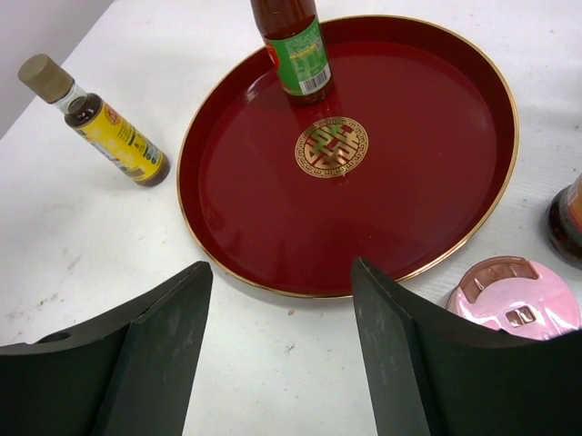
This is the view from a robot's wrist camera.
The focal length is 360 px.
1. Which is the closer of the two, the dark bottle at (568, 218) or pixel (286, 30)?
the dark bottle at (568, 218)
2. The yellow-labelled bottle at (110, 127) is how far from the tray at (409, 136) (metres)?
around 0.269 m
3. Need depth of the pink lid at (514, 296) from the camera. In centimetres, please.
around 15.0 cm
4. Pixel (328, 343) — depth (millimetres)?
around 266 mm
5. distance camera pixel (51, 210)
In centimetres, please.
around 42.4 cm
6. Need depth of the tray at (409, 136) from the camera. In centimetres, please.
around 31.8 cm
